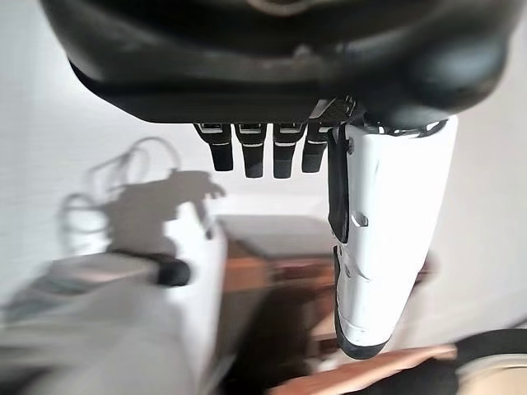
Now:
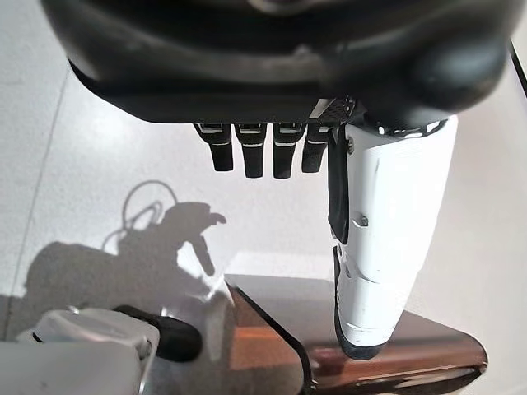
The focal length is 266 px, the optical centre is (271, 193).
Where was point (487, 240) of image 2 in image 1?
[464, 174]
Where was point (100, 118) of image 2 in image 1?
hidden
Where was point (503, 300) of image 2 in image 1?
[473, 228]
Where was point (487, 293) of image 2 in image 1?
[459, 222]
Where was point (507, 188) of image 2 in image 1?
[489, 121]
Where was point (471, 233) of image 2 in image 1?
[448, 167]
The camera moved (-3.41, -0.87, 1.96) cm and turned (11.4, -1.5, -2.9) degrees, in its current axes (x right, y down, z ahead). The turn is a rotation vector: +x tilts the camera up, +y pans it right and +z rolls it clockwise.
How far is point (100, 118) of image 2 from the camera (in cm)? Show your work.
Match in image 1: hidden, so can't triangulate
Depth ≈ 59.6 cm
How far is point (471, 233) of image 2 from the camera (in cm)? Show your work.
Match in image 1: (448, 167)
Lens distortion: small
With the camera's turn undone = (448, 167) rotated by (-11.4, 1.5, 2.9) degrees = (459, 229)
Parallax in x = 459 - 471 = -12 px
Pixels from centre = 459 - 271 = 188 px
Depth = (focal length · move right - pixels from centre · move ahead) / parallax = (266 · (-3.41) - 188 · 1.96) / (-12) = (-907.06 - 368.48) / (-12) = -1275.54 / (-12) = 106.3 cm
